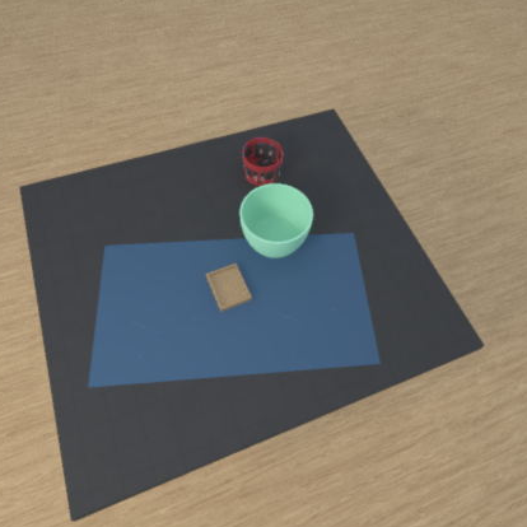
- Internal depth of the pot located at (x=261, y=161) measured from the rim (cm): 7.4
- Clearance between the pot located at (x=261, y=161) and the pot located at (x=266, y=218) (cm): 7.4
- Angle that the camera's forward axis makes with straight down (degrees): 29
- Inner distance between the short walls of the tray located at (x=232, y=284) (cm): 8.7
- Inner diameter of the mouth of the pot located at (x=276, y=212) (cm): 16.0
